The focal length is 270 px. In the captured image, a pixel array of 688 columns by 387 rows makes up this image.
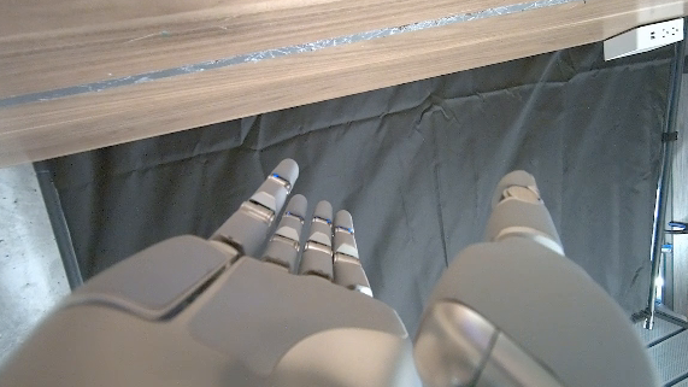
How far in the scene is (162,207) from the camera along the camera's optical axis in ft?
1.710

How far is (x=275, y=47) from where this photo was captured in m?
0.274

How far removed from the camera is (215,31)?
0.724 ft

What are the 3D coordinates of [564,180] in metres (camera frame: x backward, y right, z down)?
(-0.732, 0.614, -0.033)

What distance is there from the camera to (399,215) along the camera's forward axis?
628 millimetres

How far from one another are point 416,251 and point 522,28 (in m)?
0.441

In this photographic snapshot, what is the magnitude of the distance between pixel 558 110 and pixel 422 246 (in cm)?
49.8

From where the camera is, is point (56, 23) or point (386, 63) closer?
point (56, 23)

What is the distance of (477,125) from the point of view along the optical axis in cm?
65.6

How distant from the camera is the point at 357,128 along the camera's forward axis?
1.926 feet

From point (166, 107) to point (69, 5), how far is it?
220 mm

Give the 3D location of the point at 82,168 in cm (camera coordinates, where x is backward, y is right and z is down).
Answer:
(-49.5, -46.7, -4.0)

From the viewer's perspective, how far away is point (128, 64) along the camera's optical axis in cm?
23.7

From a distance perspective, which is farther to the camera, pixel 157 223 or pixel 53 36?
pixel 157 223

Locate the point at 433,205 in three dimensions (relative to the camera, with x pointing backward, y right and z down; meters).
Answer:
(-0.646, 0.218, 0.028)

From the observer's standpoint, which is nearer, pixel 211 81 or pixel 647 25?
pixel 211 81

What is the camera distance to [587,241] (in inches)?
30.42

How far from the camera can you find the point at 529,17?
37.6 centimetres

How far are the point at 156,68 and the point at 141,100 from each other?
3.51 inches

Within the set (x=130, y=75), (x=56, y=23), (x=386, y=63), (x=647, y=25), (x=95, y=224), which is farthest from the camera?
(x=647, y=25)

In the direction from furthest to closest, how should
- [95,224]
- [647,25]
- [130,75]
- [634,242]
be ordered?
[634,242] → [647,25] → [95,224] → [130,75]

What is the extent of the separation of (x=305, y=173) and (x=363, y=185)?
5.14 inches

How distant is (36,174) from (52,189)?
0.034m
